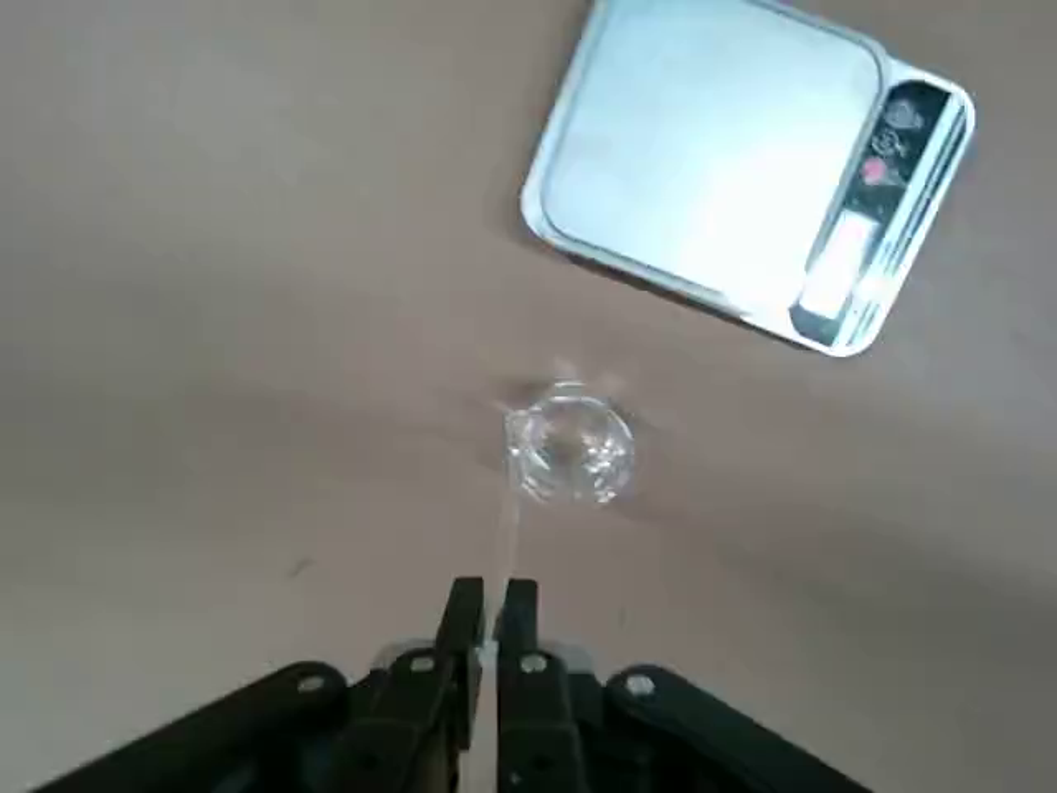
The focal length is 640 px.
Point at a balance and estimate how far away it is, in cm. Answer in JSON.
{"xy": [744, 166], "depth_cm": 31.8}
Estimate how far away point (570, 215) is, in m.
0.32
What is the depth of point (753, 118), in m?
0.31
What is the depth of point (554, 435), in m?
0.38
